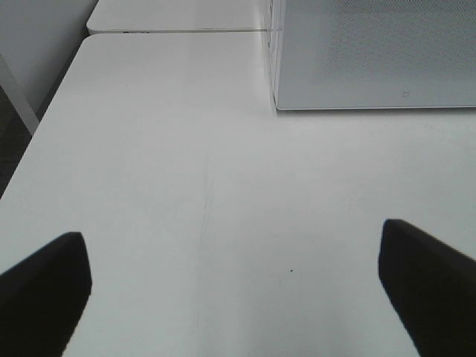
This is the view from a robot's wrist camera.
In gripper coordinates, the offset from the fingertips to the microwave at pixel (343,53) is 13.6 cm to the right, 3.6 cm up and 36.7 cm forward.
